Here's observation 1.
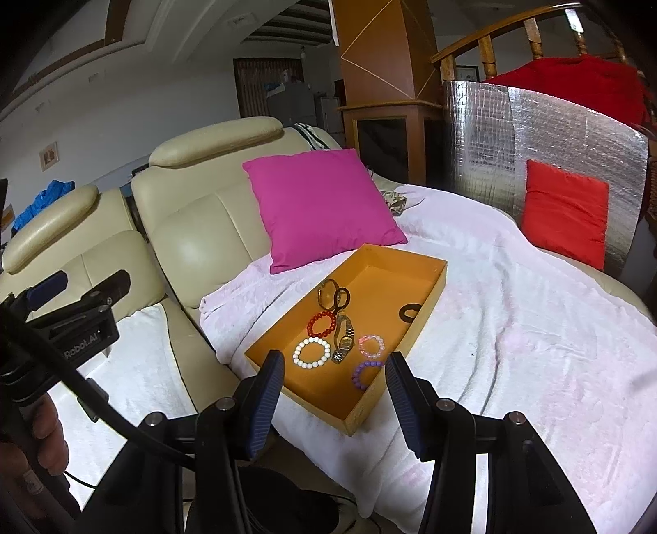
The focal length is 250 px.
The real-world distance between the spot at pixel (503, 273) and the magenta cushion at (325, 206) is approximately four hundred ninety-one millimetres.
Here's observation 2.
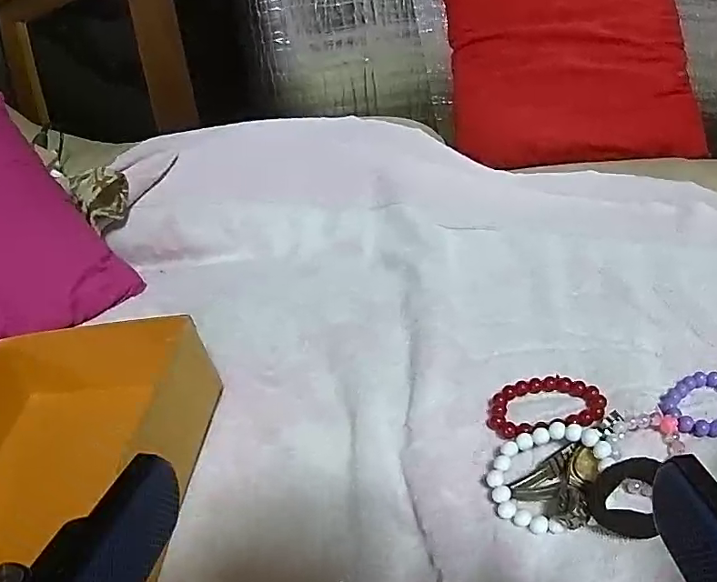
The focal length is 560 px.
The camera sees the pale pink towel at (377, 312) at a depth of four hundred forty-four millimetres.
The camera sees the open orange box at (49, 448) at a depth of three hundred fifty-nine millimetres.
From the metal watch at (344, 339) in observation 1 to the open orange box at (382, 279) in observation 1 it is one hundred eighty-seven millimetres.
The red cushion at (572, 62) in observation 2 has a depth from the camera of seven hundred sixty-six millimetres.
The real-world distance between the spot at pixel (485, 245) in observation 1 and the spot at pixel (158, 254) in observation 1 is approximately nine hundred forty-five millimetres.
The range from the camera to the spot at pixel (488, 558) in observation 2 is two hundred thirty-nine millimetres.
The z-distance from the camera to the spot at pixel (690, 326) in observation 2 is three hundred forty-four millimetres.
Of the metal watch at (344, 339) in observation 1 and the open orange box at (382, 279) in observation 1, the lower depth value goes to the metal watch.
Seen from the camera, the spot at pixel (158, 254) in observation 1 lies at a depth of six hundred seven millimetres.
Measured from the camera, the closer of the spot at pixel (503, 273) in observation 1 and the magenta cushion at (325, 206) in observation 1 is the spot at pixel (503, 273) in observation 1.
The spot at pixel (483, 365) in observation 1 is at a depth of three hundred thirty-two millimetres.
